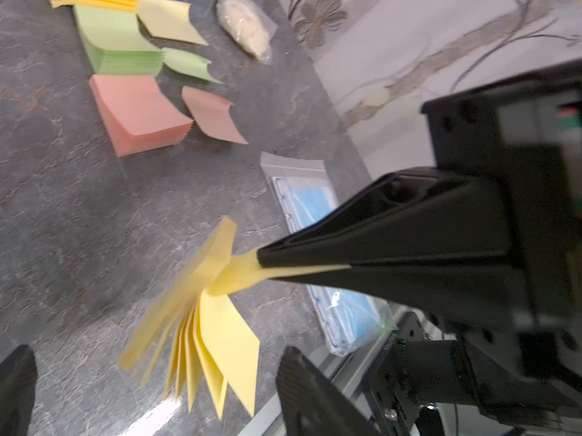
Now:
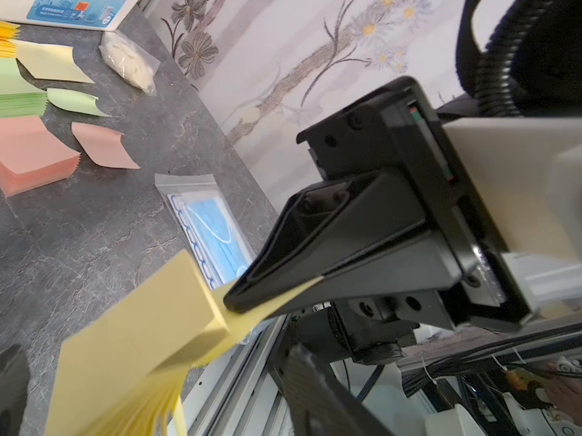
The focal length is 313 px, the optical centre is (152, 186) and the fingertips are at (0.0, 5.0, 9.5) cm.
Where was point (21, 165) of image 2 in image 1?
[135, 126]
